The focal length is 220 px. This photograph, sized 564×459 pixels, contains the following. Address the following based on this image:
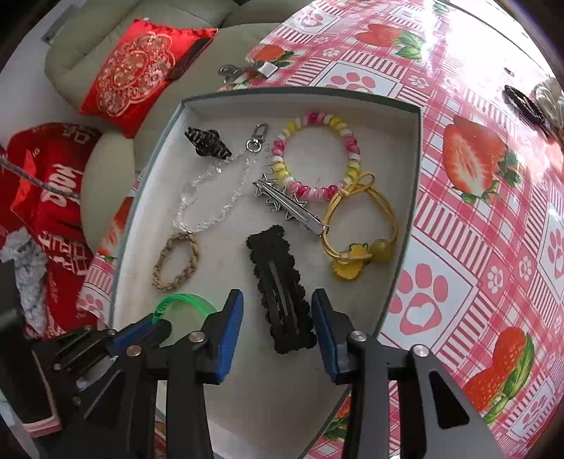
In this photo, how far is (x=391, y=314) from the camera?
118mm

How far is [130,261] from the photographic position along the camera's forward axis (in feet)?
0.58

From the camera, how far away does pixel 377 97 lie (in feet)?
0.35

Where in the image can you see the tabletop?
(476, 219)

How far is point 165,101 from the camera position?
40.6 cm

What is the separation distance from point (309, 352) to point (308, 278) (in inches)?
1.95

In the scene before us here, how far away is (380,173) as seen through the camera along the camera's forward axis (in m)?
0.13

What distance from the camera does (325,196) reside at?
13.3 centimetres

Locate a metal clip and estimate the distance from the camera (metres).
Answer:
(243, 72), 0.198 metres

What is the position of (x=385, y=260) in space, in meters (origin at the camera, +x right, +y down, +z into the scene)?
(0.064, 0.011, 0.116)

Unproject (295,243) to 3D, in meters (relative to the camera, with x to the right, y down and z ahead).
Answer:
(0.013, 0.002, 0.142)

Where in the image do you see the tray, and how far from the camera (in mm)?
[416, 148], 98 mm

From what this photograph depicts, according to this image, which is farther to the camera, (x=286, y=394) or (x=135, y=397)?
(x=286, y=394)

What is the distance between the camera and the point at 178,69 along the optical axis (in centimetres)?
40.7

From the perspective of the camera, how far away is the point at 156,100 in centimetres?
43.5

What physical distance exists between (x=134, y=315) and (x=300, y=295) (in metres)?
0.18

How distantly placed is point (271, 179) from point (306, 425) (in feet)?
0.62

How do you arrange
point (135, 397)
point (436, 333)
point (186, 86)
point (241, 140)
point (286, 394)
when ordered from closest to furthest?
point (135, 397), point (436, 333), point (286, 394), point (241, 140), point (186, 86)

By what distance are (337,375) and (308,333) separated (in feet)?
0.19

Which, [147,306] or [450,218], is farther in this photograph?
[147,306]
